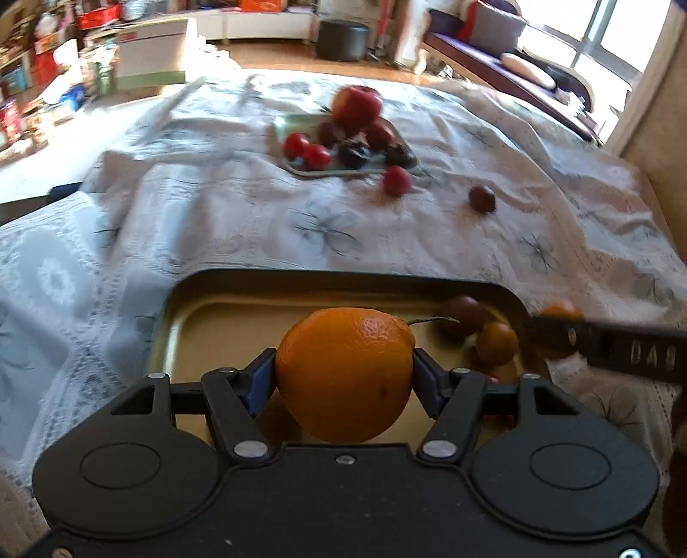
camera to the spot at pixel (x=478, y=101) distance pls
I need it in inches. Maybe 26.0 in.
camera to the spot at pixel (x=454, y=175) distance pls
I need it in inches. Maybe 15.7 in.
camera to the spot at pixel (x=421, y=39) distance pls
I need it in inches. Maybe 71.5 in.
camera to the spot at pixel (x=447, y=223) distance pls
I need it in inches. Maybe 13.7 in.
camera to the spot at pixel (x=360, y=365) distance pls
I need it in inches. Maybe 4.7 in.
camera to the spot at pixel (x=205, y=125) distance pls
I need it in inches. Maybe 16.7 in.
